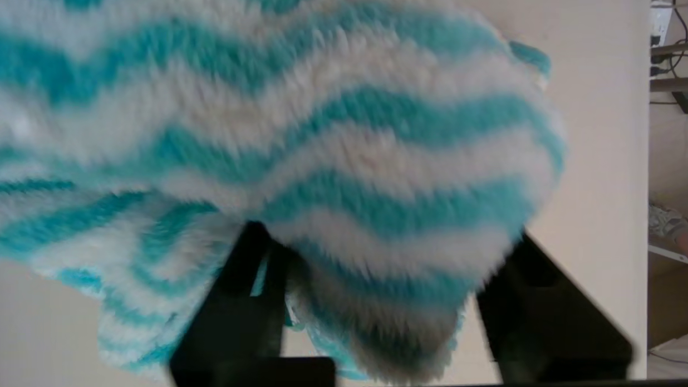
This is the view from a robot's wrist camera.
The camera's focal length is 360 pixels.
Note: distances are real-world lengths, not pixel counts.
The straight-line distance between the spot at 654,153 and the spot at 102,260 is 1.58 metres.
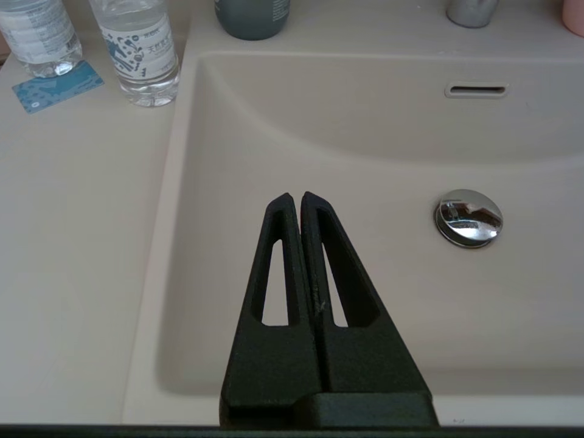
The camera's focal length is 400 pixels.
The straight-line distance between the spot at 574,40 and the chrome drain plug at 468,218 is 0.22 metres.
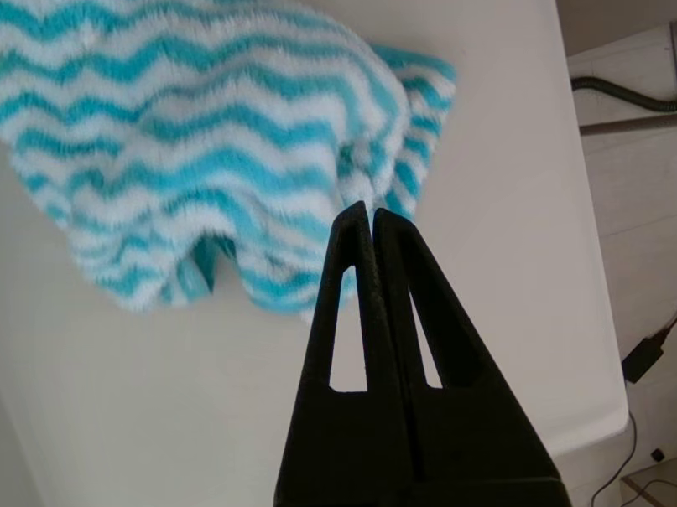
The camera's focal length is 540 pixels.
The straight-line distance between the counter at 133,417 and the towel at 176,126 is 0.20 metres.
